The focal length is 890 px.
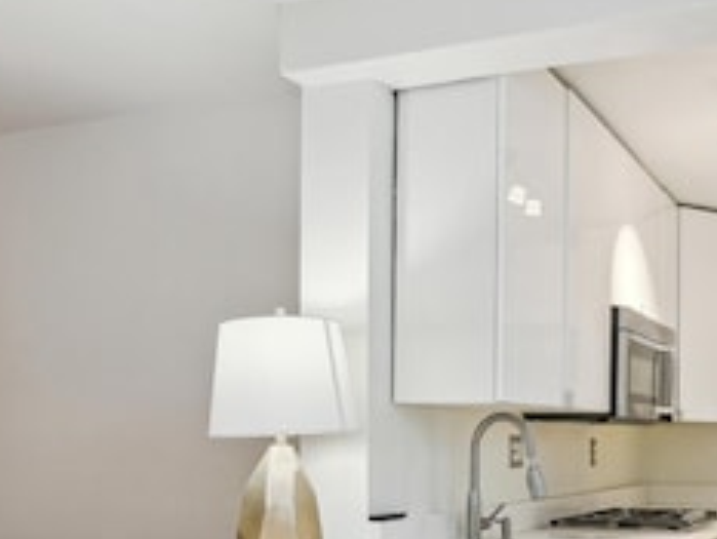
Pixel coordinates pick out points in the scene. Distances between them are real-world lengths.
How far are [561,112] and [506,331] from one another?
2.64ft

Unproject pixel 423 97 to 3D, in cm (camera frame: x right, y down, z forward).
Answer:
(20, -47, 264)

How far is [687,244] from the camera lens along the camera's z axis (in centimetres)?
414

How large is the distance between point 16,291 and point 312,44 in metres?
1.82

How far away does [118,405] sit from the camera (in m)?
3.47

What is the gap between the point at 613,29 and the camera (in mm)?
2108

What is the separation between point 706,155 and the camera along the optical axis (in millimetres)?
3413

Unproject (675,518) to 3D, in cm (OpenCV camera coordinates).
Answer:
(131, 103, 346)

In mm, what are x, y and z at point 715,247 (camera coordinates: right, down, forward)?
(1723, -125, 4149)

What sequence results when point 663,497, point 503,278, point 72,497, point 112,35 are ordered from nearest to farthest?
1. point 503,278
2. point 112,35
3. point 72,497
4. point 663,497

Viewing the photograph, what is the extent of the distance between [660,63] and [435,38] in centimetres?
75

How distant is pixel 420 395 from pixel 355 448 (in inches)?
8.9

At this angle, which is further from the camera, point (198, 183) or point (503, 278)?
point (198, 183)

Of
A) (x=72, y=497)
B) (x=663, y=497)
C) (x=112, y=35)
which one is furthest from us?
(x=663, y=497)

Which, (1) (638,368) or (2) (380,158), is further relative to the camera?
(1) (638,368)

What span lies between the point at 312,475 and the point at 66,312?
60.5 inches

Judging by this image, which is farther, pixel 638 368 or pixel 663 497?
pixel 663 497

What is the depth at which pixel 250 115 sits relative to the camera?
10.9 feet

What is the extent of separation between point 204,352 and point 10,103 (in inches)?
43.0

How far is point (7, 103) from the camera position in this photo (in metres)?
3.62

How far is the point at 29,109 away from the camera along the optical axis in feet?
12.0

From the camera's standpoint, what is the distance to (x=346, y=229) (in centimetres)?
256

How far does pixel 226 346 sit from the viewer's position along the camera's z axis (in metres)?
2.38
